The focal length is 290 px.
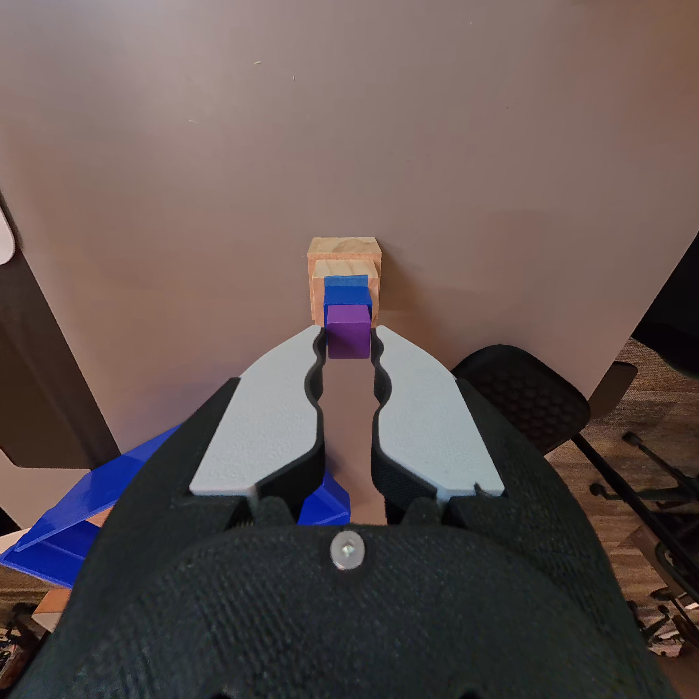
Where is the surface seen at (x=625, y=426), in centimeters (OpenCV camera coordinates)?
(134.6, 37.6, 143.2)

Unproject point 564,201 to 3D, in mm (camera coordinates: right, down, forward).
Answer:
(170, -117, 232)

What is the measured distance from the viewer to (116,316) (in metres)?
0.270

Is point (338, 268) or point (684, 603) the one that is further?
point (684, 603)

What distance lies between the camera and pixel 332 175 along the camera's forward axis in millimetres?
218

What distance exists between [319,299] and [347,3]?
17.4cm

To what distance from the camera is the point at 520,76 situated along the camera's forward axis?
0.629 feet

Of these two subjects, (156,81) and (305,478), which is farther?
(156,81)

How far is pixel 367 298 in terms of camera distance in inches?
6.06

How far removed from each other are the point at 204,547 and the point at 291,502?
0.025m

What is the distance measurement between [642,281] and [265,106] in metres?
0.347

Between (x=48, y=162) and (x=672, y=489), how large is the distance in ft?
7.815

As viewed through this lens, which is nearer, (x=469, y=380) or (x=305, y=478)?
(x=305, y=478)

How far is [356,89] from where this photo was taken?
193 millimetres

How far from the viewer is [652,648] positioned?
2.727m

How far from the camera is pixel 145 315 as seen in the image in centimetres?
27.1

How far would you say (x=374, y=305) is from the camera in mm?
182

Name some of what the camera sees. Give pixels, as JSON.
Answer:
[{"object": "blue bin", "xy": [68, 525]}]
